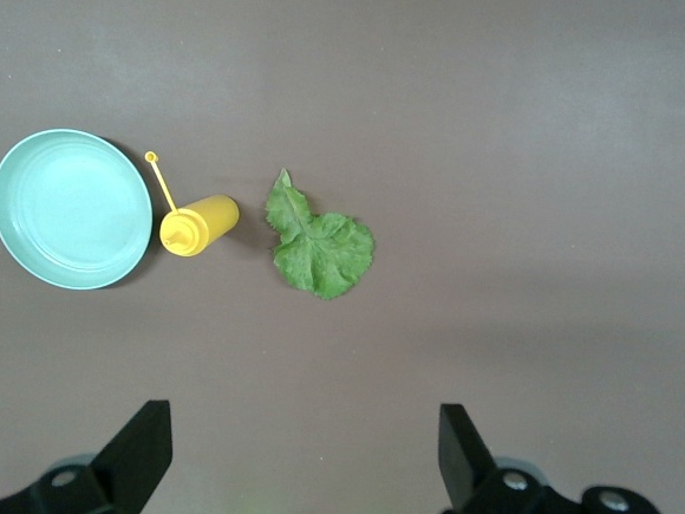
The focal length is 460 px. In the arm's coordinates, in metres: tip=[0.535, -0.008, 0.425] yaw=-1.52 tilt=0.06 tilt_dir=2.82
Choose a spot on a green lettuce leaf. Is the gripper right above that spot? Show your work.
Green lettuce leaf: at (325, 252)
Going straight down, the gripper lands at: (335, 238)
Error right in the image: about -0.013 m
Error up in the image: about -0.018 m
Image right, in the arm's axes = (cos(yaw), sin(yaw)) = (cos(-1.52), sin(-1.52)) = (0.051, -0.999)
Image up, in the arm's axes = (-sin(yaw), cos(yaw)) = (0.999, 0.051)
Move = error right * image right + error up * image up = -0.013 * (0.051, -0.999) + (-0.018) * (0.999, 0.051) = (-0.019, 0.012) m
Goal = tip + move = (0.535, -0.008) + (-0.019, 0.012) = (0.516, 0.004) m
Length of the move = sqrt((-0.019)^2 + 0.012^2) = 0.022 m
Lined up (within 0.02 m)? 0.022 >= 0.02, so no
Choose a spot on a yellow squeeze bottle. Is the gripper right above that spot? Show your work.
Yellow squeeze bottle: at (190, 227)
Going straight down, the gripper lands at: (335, 238)
Error right in the image: about -0.133 m
Error up in the image: about 0.033 m
Image right, in the arm's axes = (cos(yaw), sin(yaw)) = (cos(-1.52), sin(-1.52)) = (0.051, -0.999)
Image up, in the arm's axes = (-sin(yaw), cos(yaw)) = (0.999, 0.051)
Move = error right * image right + error up * image up = -0.133 * (0.051, -0.999) + 0.033 * (0.999, 0.051) = (0.026, 0.135) m
Goal = tip + move = (0.535, -0.008) + (0.026, 0.135) = (0.561, 0.127) m
Length of the move = sqrt(0.026^2 + 0.135^2) = 0.137 m
Lined up (within 0.02 m)? 0.137 >= 0.02, so no
